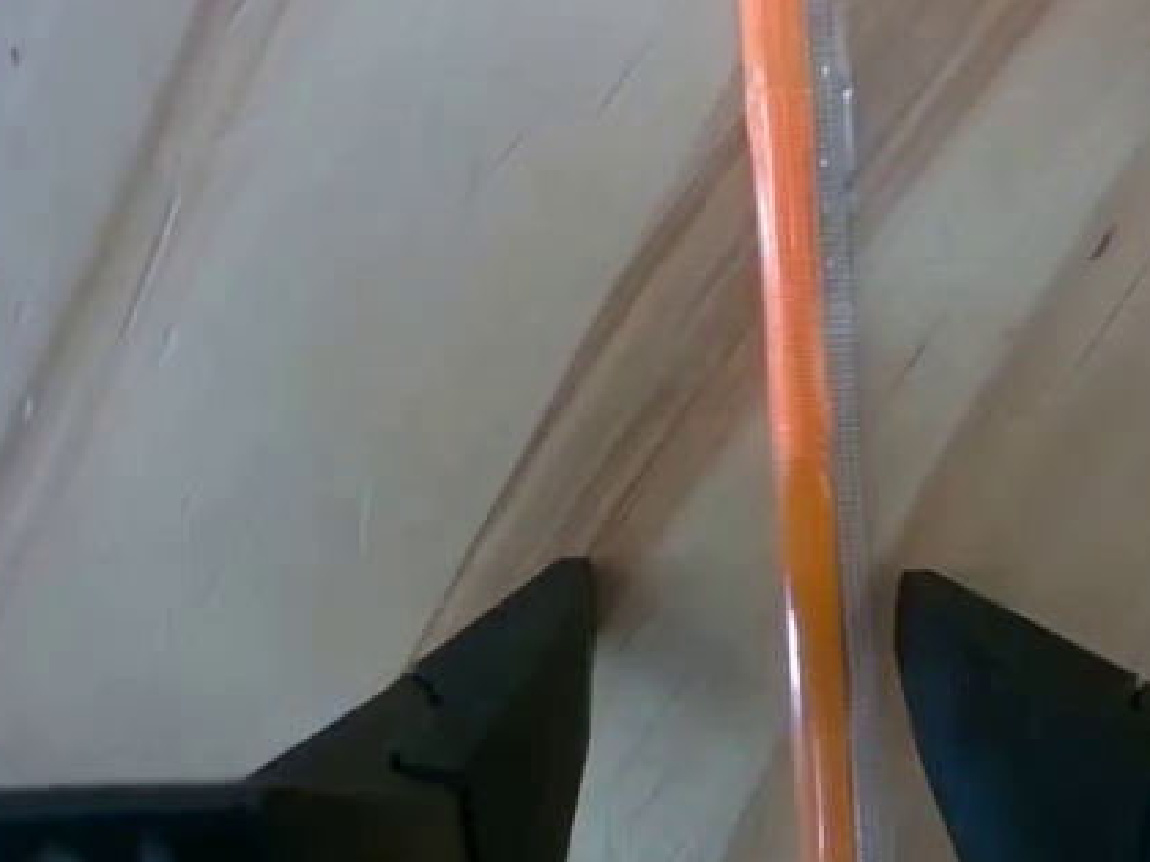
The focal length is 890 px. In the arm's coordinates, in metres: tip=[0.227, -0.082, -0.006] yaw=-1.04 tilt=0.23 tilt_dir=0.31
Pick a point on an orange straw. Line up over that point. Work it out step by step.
Orange straw: pixel (776, 15)
Going straight down, the gripper lands at: (740, 579)
Error right in the picture ≈ 0.003 m
Error up in the picture ≈ 0.071 m
Picture right, in the arm's axes = (cos(yaw), sin(yaw)) = (cos(-1.04), sin(-1.04)) = (0.506, -0.862)
Picture up, in the arm's axes = (-sin(yaw), cos(yaw)) = (0.862, 0.506)
Move = error right × picture right + error up × picture up = 0.003 × (0.506, -0.862) + 0.071 × (0.862, 0.506) = (0.063, 0.033) m
Target = tip + move = (0.227, -0.082) + (0.063, 0.033) = (0.290, -0.049) m
Length of the move = √(0.063² + 0.033²) = 0.071 m
Lined up before moving (within 0.02 m)? 0.071 ≥ 0.02, so no
